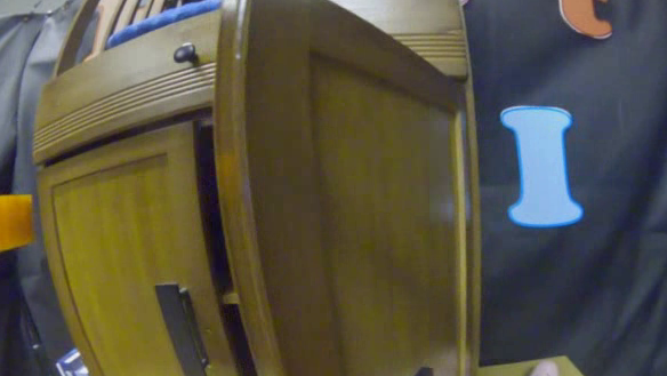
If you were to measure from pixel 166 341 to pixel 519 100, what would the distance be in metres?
0.879

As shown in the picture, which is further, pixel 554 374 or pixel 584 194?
pixel 584 194

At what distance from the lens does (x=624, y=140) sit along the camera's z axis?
716mm

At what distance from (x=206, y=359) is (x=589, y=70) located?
1.070m

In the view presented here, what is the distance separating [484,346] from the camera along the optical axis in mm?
763

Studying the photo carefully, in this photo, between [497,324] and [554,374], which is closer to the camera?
[554,374]

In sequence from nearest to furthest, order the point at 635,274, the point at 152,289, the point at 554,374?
the point at 152,289 < the point at 554,374 < the point at 635,274

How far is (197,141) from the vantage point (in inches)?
14.42

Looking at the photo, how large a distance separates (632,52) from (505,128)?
0.523 metres

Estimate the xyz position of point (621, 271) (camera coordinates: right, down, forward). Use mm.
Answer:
(720, 194, 696)

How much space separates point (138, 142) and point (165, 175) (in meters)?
0.057

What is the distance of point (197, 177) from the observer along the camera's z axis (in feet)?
1.208

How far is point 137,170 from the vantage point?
1.215ft

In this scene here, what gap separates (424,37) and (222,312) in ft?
1.290

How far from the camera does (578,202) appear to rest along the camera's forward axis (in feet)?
2.391

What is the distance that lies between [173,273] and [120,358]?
7.10 inches

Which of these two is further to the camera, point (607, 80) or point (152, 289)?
point (607, 80)

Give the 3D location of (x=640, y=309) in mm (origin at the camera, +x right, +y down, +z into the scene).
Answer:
(810, 313, 675)

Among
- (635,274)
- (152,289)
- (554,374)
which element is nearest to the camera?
(152,289)

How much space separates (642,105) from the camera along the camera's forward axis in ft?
2.327

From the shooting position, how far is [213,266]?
1.245 ft

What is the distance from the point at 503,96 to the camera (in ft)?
2.609

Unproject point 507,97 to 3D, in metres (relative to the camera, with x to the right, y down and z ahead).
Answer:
(0.391, -0.268, 0.793)
